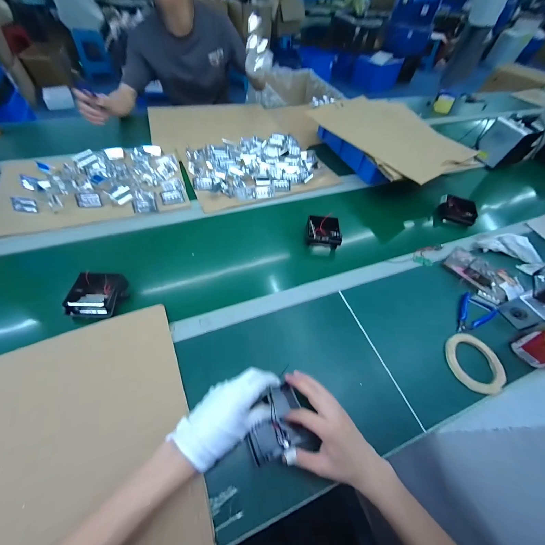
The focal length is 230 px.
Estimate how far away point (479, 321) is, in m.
0.539
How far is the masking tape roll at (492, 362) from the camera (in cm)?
48.2
